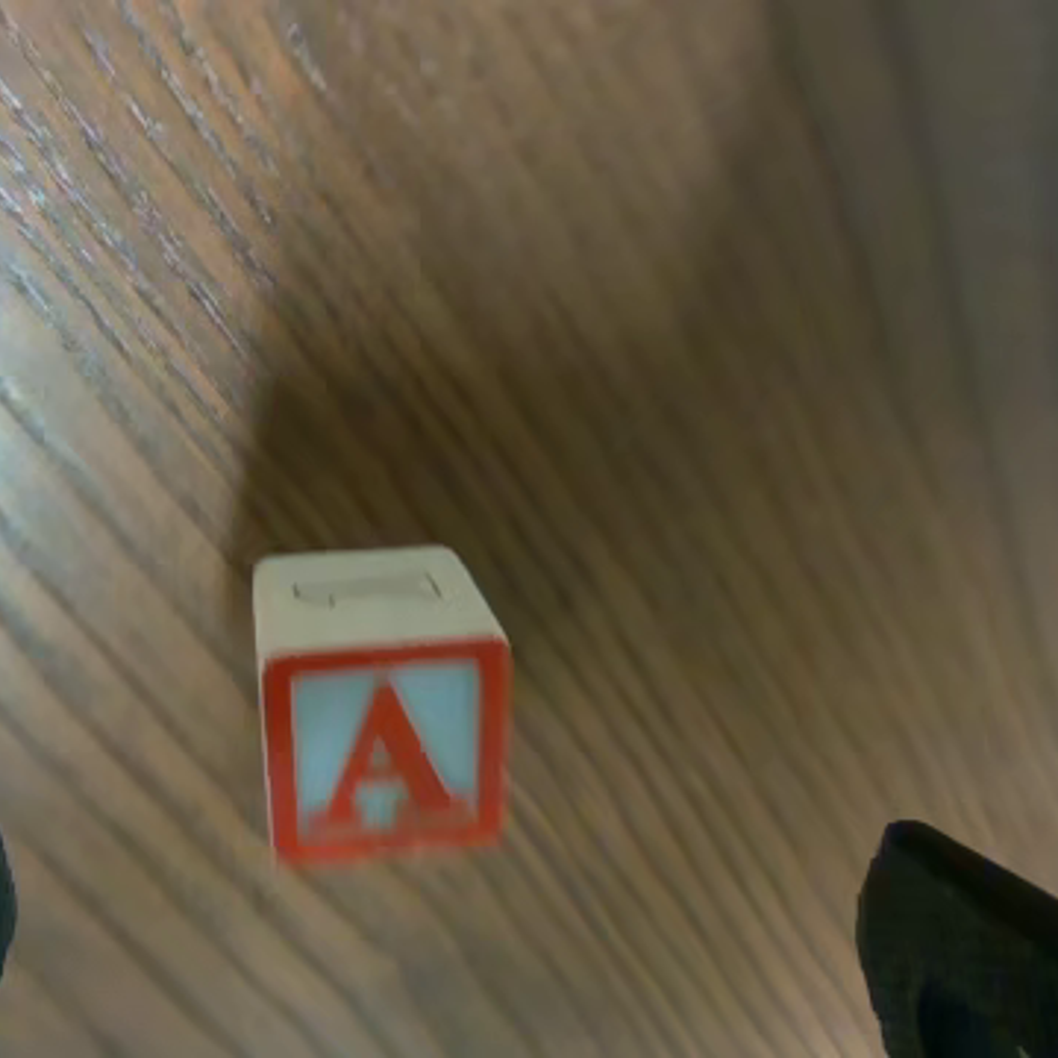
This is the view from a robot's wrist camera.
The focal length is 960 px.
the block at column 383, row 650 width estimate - 3 centimetres
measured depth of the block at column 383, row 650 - 11 centimetres
